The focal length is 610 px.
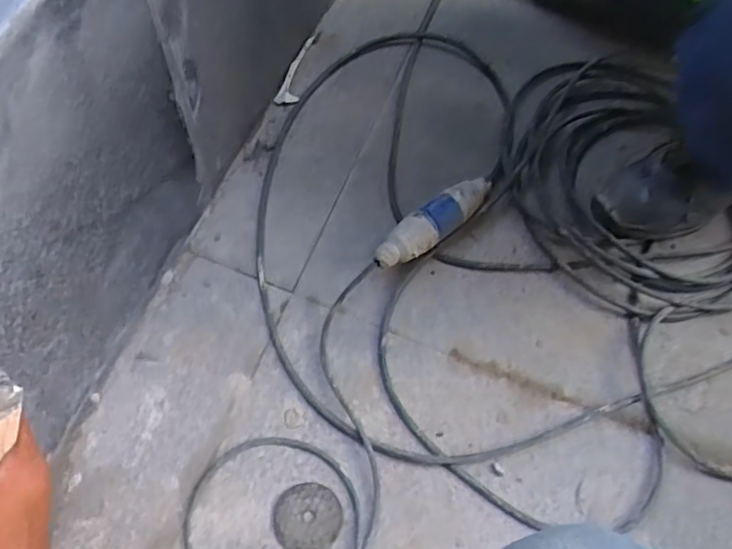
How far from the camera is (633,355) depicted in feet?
2.341

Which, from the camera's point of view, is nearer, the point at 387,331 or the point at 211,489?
the point at 211,489

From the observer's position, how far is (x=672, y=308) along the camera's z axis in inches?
28.51

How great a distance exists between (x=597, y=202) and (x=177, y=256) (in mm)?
521

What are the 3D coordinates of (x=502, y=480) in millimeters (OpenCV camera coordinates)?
(148, 224, 668)

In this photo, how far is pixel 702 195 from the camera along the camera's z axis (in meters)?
0.703

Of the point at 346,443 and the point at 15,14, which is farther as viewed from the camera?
the point at 346,443

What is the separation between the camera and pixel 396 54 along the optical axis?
0.874m

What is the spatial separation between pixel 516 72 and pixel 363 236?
35.5 centimetres

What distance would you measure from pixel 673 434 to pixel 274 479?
44.6 cm

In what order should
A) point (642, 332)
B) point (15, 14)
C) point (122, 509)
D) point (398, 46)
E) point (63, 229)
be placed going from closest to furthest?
1. point (15, 14)
2. point (63, 229)
3. point (122, 509)
4. point (642, 332)
5. point (398, 46)

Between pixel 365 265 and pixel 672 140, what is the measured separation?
1.340 ft

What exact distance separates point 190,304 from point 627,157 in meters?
0.587

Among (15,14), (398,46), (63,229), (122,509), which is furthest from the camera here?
(398,46)

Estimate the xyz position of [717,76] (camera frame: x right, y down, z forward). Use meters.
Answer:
(0.278, -0.156, 0.485)

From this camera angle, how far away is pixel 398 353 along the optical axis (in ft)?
2.349

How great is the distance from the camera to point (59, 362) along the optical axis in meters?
0.582

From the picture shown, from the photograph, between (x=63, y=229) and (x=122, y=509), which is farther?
(x=122, y=509)

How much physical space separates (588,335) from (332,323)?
30.7 cm

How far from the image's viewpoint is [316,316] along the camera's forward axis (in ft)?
2.377

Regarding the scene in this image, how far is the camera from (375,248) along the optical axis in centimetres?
74.8

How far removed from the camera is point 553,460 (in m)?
0.680

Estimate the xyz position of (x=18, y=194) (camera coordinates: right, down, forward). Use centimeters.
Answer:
(-24.8, -5.7, 43.8)
